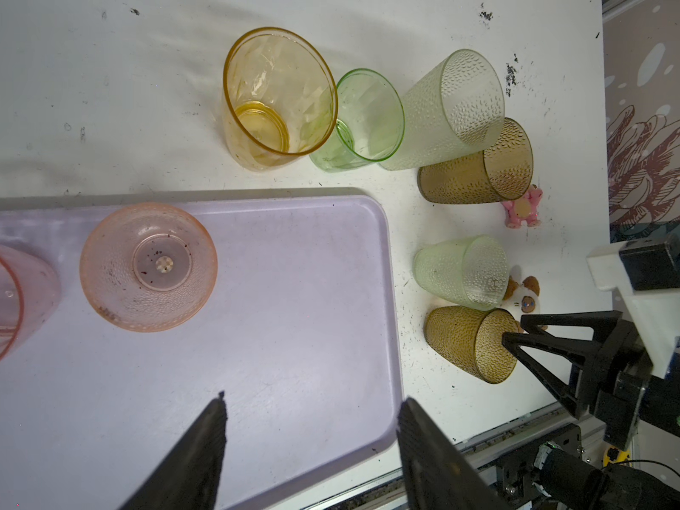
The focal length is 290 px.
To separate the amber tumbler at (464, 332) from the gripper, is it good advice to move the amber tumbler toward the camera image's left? no
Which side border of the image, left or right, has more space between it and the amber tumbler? left
